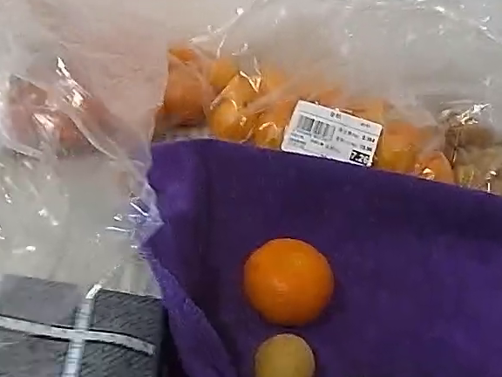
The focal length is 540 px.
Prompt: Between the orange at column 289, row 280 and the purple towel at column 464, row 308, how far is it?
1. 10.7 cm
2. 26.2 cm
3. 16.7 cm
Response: 1. 10.7 cm

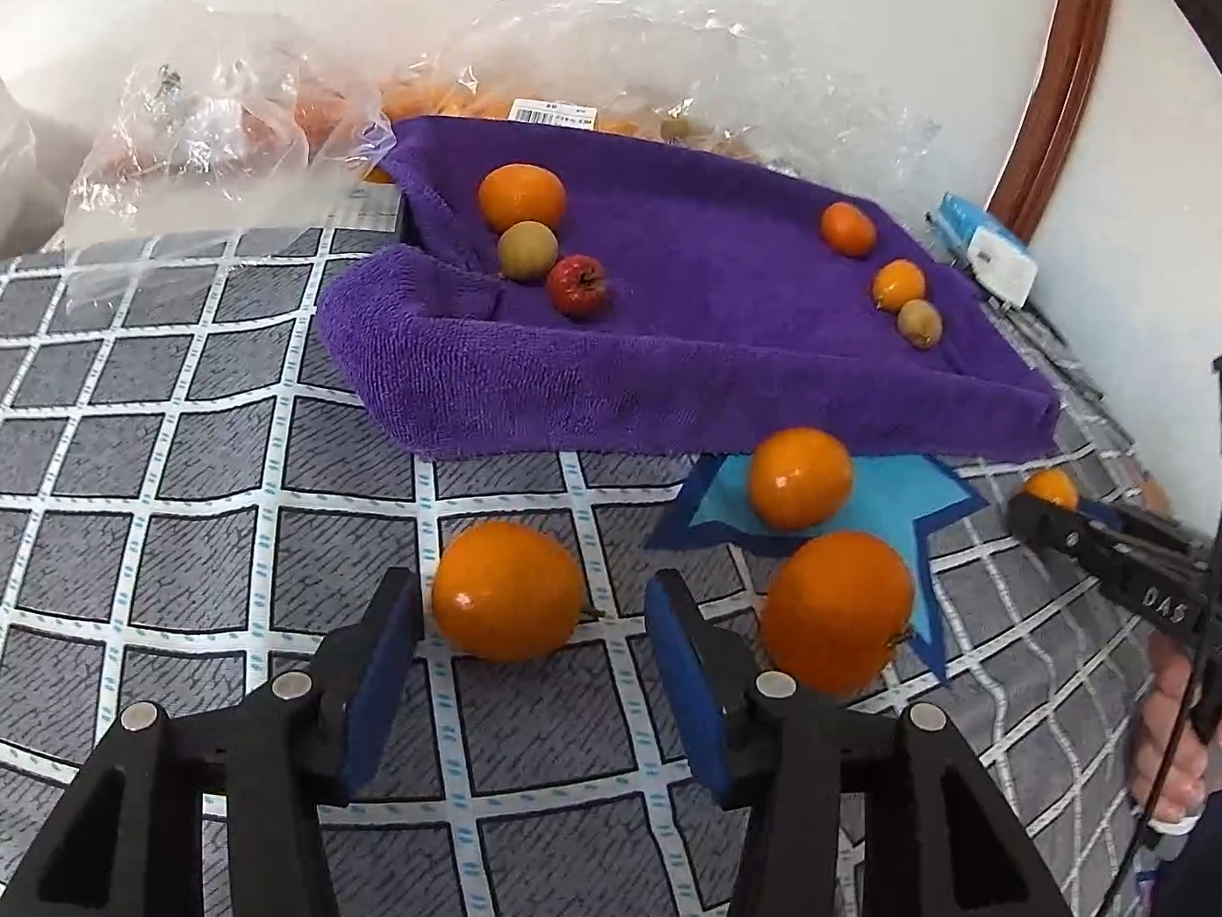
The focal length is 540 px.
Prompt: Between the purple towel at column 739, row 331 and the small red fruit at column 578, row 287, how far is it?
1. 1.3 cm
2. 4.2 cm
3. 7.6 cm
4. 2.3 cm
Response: 3. 7.6 cm

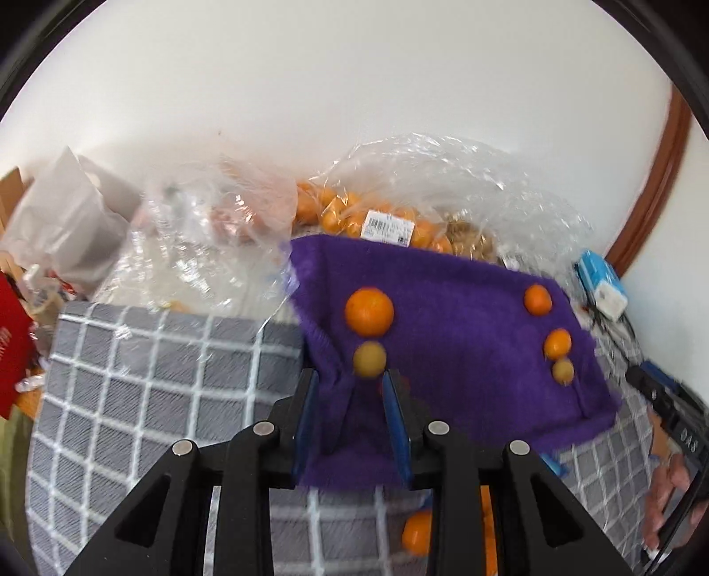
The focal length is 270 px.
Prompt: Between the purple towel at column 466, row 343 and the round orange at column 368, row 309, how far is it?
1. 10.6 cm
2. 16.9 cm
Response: 1. 10.6 cm

